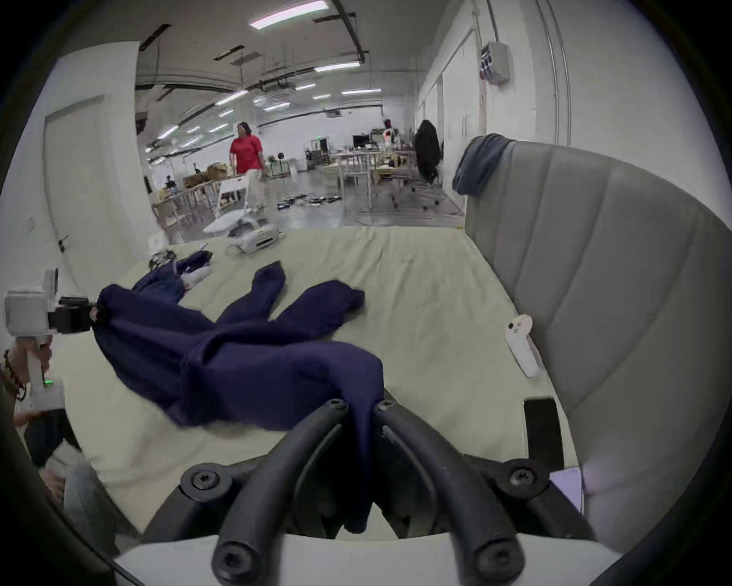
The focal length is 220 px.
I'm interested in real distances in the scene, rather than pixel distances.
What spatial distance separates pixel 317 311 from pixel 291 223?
2526mm

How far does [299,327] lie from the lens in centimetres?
41.2

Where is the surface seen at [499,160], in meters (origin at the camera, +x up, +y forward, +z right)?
(0.324, 0.406, 0.326)

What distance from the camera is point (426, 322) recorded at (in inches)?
17.45

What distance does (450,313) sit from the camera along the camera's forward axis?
18.06 inches

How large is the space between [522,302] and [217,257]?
3.465 ft

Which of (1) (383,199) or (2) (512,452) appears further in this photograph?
(1) (383,199)

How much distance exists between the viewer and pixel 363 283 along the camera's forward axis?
1.859 ft

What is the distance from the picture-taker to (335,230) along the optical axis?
91.5 cm

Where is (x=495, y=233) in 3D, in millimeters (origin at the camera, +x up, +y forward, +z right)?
(150, 480, 328)

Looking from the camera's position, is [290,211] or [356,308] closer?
[356,308]

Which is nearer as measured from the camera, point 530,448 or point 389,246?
point 530,448

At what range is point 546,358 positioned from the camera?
0.949ft

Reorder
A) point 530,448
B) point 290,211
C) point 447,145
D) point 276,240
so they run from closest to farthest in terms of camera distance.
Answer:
point 530,448 < point 276,240 < point 447,145 < point 290,211

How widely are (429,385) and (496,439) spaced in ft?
0.459

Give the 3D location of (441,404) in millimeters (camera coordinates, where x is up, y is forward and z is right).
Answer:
(-171, 297, 116)

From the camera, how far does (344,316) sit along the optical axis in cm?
46.6

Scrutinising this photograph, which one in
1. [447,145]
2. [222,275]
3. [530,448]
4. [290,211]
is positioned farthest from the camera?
[290,211]

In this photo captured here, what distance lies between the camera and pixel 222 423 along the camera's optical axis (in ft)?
0.847

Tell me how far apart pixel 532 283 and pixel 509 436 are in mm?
278

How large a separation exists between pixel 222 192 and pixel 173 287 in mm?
1524

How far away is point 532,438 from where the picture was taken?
219 mm

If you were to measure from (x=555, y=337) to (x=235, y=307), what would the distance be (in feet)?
2.184
